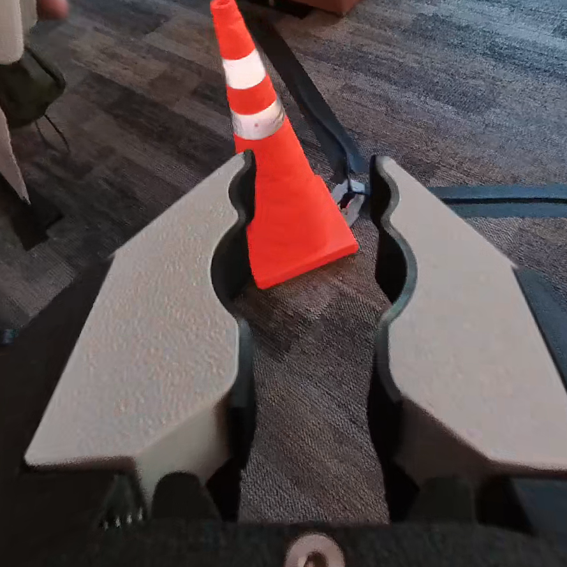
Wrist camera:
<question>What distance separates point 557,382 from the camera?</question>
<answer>Approximately 7.2 cm</answer>
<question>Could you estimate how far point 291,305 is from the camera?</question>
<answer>Approximately 135.3 cm</answer>
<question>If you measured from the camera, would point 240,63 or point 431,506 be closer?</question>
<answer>Point 431,506</answer>
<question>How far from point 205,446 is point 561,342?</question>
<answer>Approximately 5.4 cm</answer>
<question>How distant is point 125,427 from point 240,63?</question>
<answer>Approximately 100.7 cm</answer>
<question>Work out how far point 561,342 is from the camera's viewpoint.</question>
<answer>Approximately 7.8 cm</answer>
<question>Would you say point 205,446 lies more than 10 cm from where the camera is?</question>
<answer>No</answer>
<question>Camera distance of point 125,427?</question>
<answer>Approximately 7.1 cm</answer>
